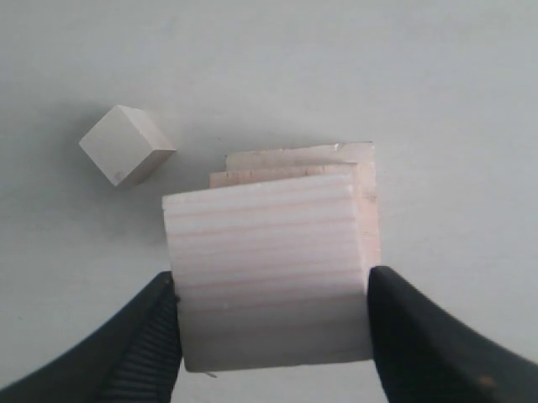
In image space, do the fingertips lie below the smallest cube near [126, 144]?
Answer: Yes.
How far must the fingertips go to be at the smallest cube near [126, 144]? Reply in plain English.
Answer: From the end effector fingertips to the smallest cube near [126, 144] it is 19.8 centimetres.
